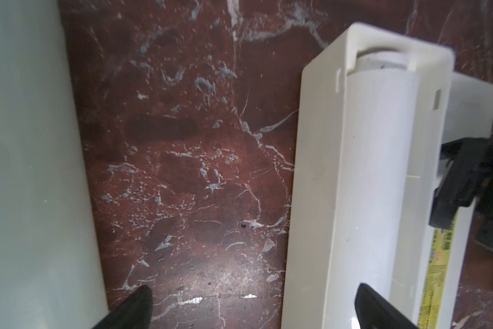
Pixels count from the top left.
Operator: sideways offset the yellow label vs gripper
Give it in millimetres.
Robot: Roughly 196 mm right.
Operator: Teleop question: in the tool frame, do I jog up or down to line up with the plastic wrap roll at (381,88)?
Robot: Go up.
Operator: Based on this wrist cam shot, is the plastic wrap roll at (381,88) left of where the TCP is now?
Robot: no
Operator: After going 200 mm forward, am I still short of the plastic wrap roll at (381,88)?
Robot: no
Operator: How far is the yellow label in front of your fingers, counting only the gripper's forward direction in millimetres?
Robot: The yellow label: 87 mm.
